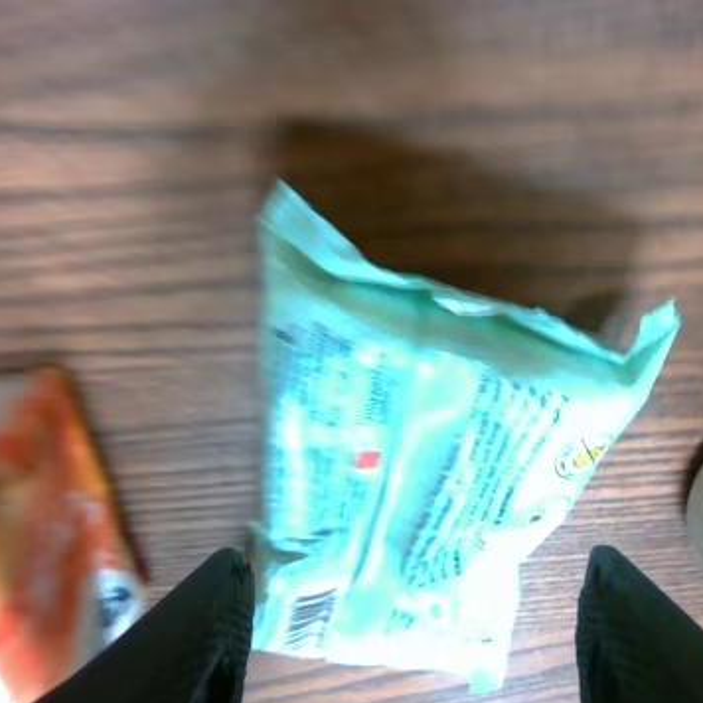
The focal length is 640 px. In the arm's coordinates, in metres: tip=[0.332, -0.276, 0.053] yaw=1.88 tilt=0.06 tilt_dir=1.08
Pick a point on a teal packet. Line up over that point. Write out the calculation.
Teal packet: pixel (453, 407)
Going straight down, the gripper lands at: (393, 457)
Error right in the picture ≈ 0.011 m
Error up in the picture ≈ 0.012 m
Picture right, in the arm's axes = (cos(yaw), sin(yaw)) = (cos(1.88), sin(1.88)) = (-0.304, 0.953)
Picture up, in the arm's axes = (-sin(yaw), cos(yaw)) = (-0.953, -0.304)
Move = error right * picture right + error up * picture up = 0.011 * (-0.304, 0.953) + 0.012 * (-0.953, -0.304) = (-0.015, 0.007) m
New position = tip + move = (0.332, -0.276) + (-0.015, 0.007) = (0.317, -0.269) m
Distance to move = sqrt((-0.015)^2 + 0.007^2) = 0.017 m
Lined up before moving (within 0.02 m)? 0.017 < 0.02, so yes
